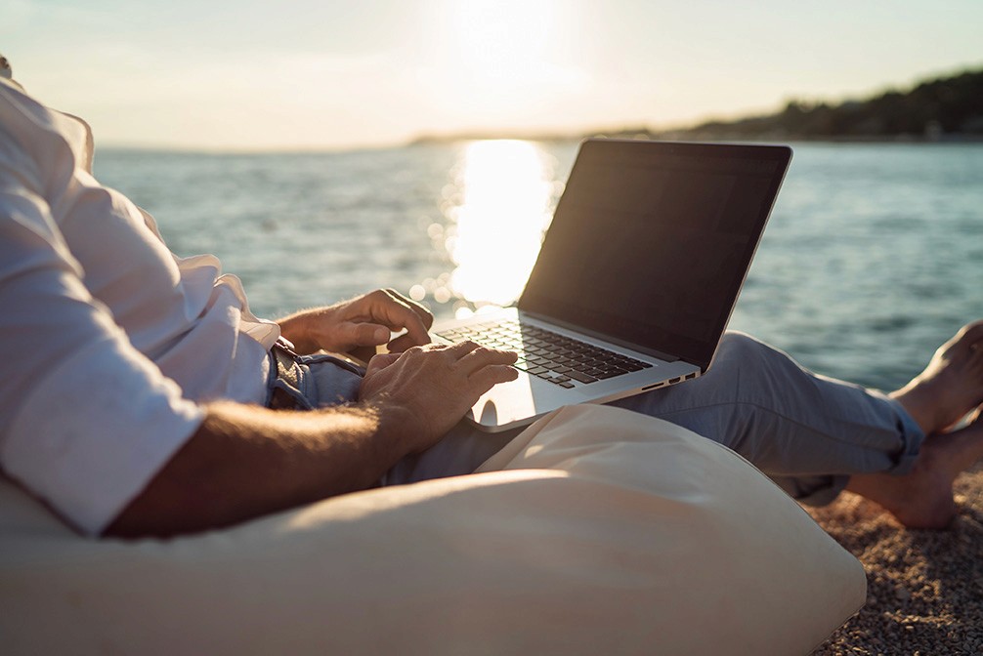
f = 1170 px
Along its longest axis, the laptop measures 1.4 feet.
